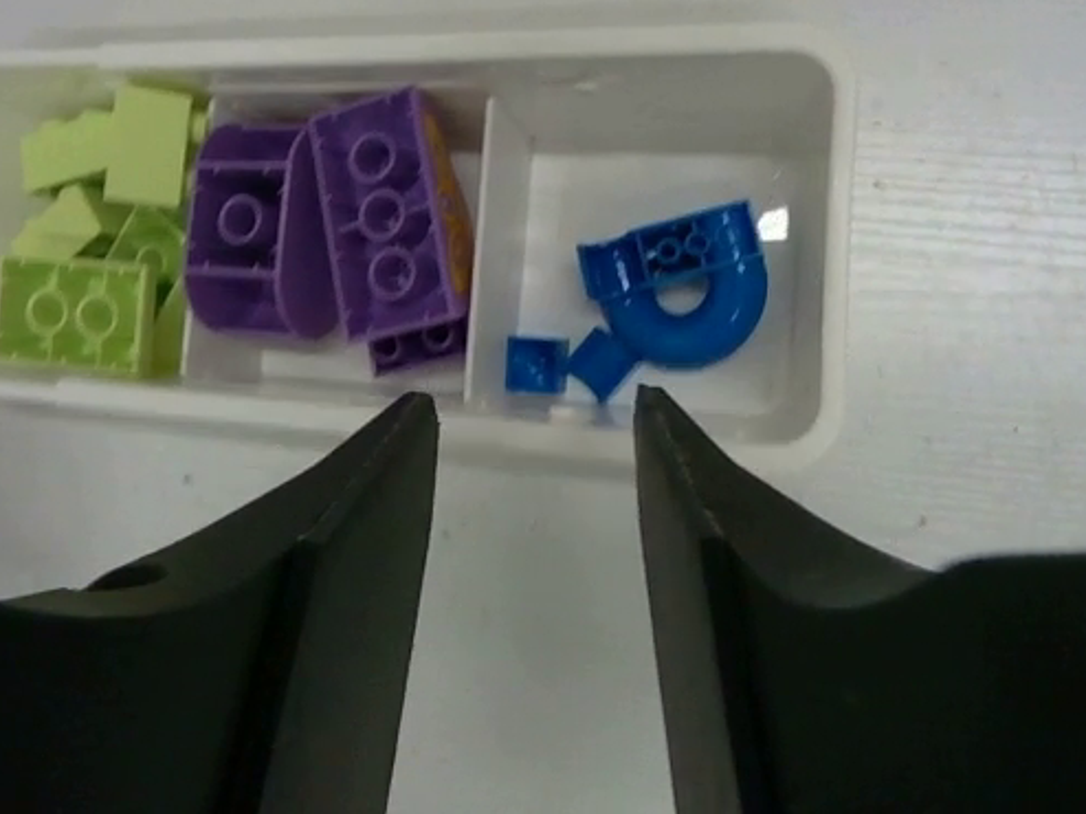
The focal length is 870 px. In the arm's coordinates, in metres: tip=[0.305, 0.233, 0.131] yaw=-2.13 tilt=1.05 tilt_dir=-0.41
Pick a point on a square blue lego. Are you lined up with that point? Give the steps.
Square blue lego: pixel (533, 357)
Where the gripper would land, going straight down: (595, 415)
Error right in the image ≈ -0.029 m
Error up in the image ≈ 0.017 m
Image right, in the arm's axes = (cos(yaw), sin(yaw)) = (cos(-2.13), sin(-2.13)) = (-0.531, -0.848)
Image up, in the arm's axes = (-sin(yaw), cos(yaw)) = (0.848, -0.531)
Move = error right × image right + error up × image up = -0.029 × (-0.531, -0.848) + 0.017 × (0.848, -0.531) = (0.030, 0.016) m
Goal = tip + move = (0.305, 0.233) + (0.030, 0.016) = (0.335, 0.249) m
Length of the move = √(0.030² + 0.016²) = 0.034 m
Lined up (within 0.02 m)? 0.034 ≥ 0.02, so no
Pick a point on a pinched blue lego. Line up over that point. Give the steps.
Pinched blue lego: pixel (684, 247)
Where the gripper would land, going straight down: (595, 415)
Error right in the image ≈ 0.016 m
Error up in the image ≈ 0.044 m
Image right, in the arm's axes = (cos(yaw), sin(yaw)) = (cos(-2.13), sin(-2.13)) = (-0.531, -0.848)
Image up, in the arm's axes = (-sin(yaw), cos(yaw)) = (0.848, -0.531)
Move = error right × image right + error up × image up = 0.016 × (-0.531, -0.848) + 0.044 × (0.848, -0.531) = (0.029, -0.037) m
Goal = tip + move = (0.305, 0.233) + (0.029, -0.037) = (0.334, 0.196) m
Length of the move = √(0.029² + (-0.037)²) = 0.047 m
Already lined up (within 0.02 m)? 0.047 ≥ 0.02, so no
